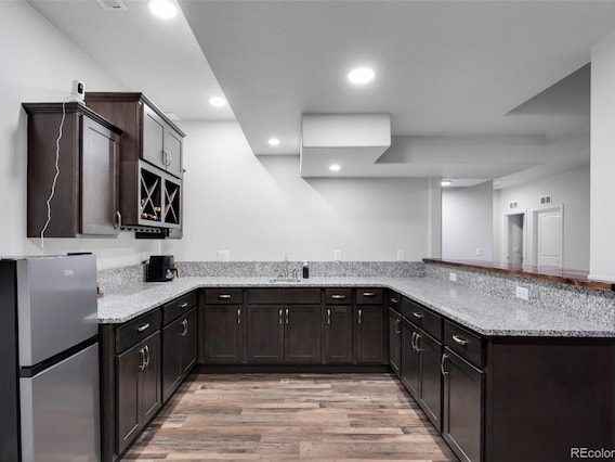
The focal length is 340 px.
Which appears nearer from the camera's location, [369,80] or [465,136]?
[369,80]

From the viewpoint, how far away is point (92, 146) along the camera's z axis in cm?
216

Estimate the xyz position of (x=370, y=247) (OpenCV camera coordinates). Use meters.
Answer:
(0.75, 0.20, 4.16)

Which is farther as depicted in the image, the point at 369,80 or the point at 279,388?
the point at 279,388

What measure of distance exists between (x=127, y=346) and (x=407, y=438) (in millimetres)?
1955

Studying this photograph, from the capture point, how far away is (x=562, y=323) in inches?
73.5

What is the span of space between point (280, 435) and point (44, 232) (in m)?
2.03

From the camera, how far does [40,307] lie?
1.46m

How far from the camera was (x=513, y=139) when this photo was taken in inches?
140

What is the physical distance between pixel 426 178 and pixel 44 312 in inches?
153

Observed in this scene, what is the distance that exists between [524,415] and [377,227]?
2636 mm

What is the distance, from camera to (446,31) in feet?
5.61

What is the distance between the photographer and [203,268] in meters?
4.00

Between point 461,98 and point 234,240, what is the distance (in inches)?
107

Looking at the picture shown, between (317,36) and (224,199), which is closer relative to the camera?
(317,36)

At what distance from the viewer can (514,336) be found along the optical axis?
1747 millimetres

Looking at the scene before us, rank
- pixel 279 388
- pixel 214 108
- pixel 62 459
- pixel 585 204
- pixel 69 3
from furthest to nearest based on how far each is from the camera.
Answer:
pixel 585 204
pixel 214 108
pixel 279 388
pixel 69 3
pixel 62 459

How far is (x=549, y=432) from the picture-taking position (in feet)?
5.64

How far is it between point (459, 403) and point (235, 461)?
4.57 ft

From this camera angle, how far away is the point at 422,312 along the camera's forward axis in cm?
257

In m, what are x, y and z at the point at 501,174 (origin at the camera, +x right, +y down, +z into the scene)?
(2.26, -0.66, 4.12)

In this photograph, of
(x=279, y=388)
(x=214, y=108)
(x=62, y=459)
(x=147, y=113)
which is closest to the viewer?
(x=62, y=459)

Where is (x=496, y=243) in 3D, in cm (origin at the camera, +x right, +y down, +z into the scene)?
(410, 27, 767)
